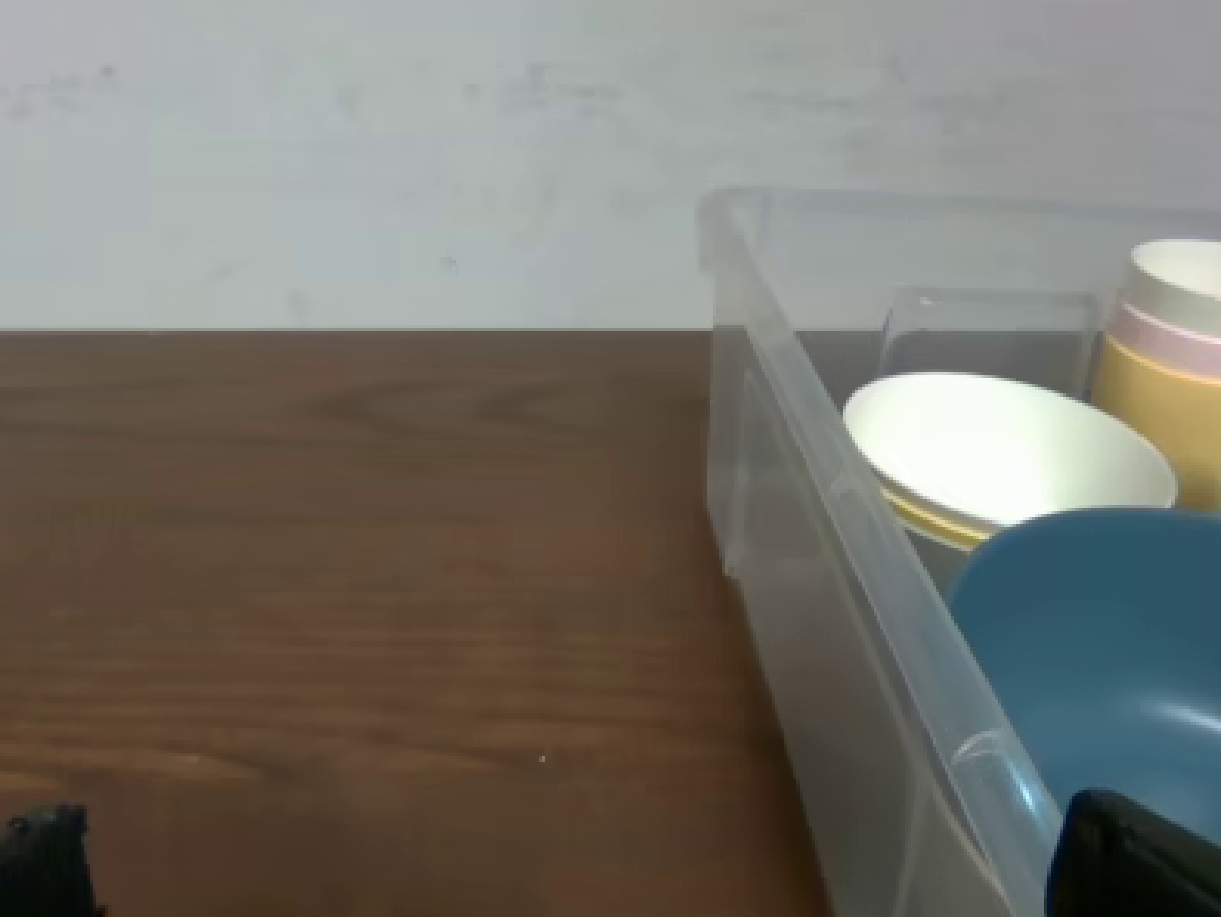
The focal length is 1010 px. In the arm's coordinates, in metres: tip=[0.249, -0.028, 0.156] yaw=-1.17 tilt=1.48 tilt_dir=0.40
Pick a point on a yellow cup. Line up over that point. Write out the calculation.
Yellow cup: pixel (1182, 410)
Going straight down, the gripper lands: below the picture
Error right in the picture ≈ 0.245 m
Error up in the picture ≈ 0.280 m
Picture right, in the arm's axes = (cos(yaw), sin(yaw)) = (cos(-1.17), sin(-1.17)) = (0.390, -0.921)
Picture up, in the arm's axes = (-sin(yaw), cos(yaw)) = (0.921, 0.390)
Move = error right × picture right + error up × picture up = 0.245 × (0.390, -0.921) + 0.280 × (0.921, 0.390) = (0.353, -0.116) m
Goal = tip + move = (0.249, -0.028) + (0.353, -0.116) = (0.602, -0.144) m
Length of the move = √(0.353² + (-0.116)²) = 0.372 m
Lined up already (within 0.02 m)? 0.372 ≥ 0.02, so no
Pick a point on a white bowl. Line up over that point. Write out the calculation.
White bowl: pixel (990, 447)
Going straight down, the gripper lands: below the picture
Error right in the picture ≈ 0.180 m
Error up in the picture ≈ 0.287 m
Picture right, in the arm's axes = (cos(yaw), sin(yaw)) = (cos(-1.17), sin(-1.17)) = (0.390, -0.921)
Picture up, in the arm's axes = (-sin(yaw), cos(yaw)) = (0.921, 0.390)
Move = error right × picture right + error up × picture up = 0.180 × (0.390, -0.921) + 0.287 × (0.921, 0.390) = (0.335, -0.054) m
Goal = tip + move = (0.249, -0.028) + (0.335, -0.054) = (0.584, -0.082) m
Length of the move = √(0.335² + (-0.054)²) = 0.339 m
Lined up already (within 0.02 m)? 0.339 ≥ 0.02, so no
